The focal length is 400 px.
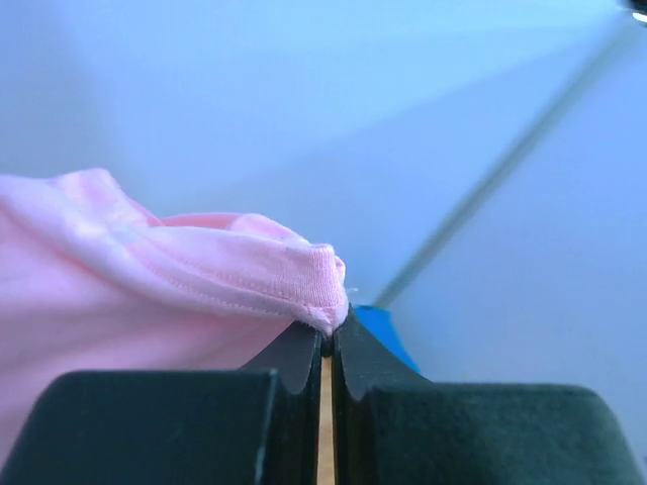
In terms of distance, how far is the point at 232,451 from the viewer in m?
0.03

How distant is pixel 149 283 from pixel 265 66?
0.53 meters

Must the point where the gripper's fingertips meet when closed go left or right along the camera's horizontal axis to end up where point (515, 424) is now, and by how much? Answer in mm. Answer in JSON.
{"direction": "right", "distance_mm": 16}

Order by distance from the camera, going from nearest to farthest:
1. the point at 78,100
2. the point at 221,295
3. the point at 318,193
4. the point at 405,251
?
the point at 221,295, the point at 78,100, the point at 318,193, the point at 405,251

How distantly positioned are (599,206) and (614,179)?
6.2cm

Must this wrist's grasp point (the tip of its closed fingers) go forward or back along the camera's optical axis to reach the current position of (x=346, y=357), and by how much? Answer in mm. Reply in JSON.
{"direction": "back", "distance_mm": 64}

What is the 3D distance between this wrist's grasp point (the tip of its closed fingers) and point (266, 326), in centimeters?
2.5

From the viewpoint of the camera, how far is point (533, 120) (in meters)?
0.94

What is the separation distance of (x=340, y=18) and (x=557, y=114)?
0.61 m

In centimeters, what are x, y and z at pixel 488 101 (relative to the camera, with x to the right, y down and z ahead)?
(34.0, -31.0, 84.2)

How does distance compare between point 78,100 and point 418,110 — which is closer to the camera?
point 78,100

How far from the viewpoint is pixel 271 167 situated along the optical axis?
2.398 feet

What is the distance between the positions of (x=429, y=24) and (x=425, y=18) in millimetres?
15

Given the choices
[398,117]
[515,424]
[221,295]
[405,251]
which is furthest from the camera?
[405,251]

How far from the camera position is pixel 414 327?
3.722 ft

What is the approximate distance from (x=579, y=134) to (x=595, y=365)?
0.50m

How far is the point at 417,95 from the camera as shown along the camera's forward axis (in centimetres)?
75.2

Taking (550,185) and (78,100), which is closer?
(78,100)

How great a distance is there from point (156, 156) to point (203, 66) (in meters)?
0.16

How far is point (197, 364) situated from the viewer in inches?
6.47

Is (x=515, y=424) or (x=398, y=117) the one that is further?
(x=398, y=117)

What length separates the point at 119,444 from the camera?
3.0cm

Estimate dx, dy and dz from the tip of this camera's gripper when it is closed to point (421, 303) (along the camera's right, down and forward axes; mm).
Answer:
(261, 146, 982)

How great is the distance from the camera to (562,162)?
35.33 inches

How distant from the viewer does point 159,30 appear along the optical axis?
19.92 inches

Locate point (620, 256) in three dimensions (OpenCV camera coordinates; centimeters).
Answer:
(58.9, 2.2, 79.3)

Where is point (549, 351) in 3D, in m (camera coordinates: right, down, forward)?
(0.484, 0.234, 0.864)
